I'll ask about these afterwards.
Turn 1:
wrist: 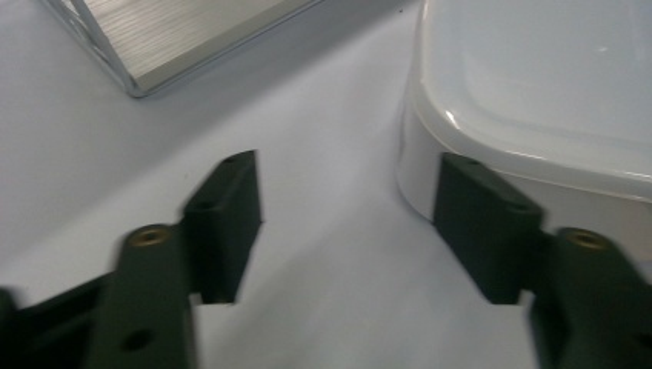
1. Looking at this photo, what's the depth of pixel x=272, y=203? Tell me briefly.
It's 0.156 m away.
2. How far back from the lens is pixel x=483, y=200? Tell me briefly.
The depth is 0.081 m.
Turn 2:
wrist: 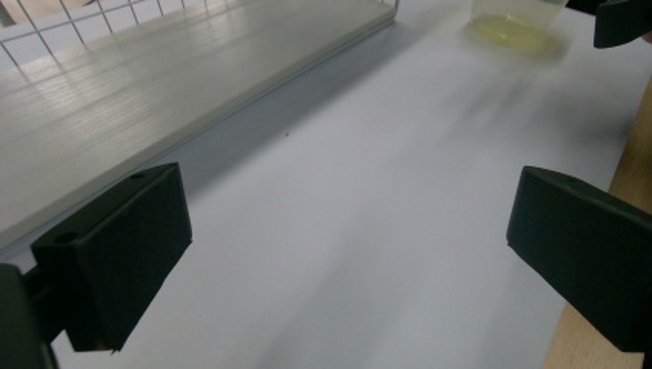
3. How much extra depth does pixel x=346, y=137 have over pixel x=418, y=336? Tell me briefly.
Roughly 0.086 m farther from the camera.
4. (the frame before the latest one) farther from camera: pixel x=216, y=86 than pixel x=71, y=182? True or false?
true
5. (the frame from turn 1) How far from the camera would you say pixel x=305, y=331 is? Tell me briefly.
That's 0.128 m.
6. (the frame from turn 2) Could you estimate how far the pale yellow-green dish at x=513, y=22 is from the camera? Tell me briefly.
I'd say 0.339 m.
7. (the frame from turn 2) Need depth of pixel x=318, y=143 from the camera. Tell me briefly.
The camera is 0.240 m from pixel x=318, y=143.
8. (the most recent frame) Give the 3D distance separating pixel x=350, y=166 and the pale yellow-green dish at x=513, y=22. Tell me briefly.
0.260 m or so.
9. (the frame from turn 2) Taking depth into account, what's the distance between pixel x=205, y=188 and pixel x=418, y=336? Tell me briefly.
0.148 m
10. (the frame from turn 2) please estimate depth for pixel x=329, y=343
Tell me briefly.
It's about 0.155 m away.
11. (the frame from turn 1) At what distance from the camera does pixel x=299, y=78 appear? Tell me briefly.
Roughly 0.199 m.
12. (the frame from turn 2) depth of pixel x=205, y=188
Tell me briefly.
About 0.209 m.
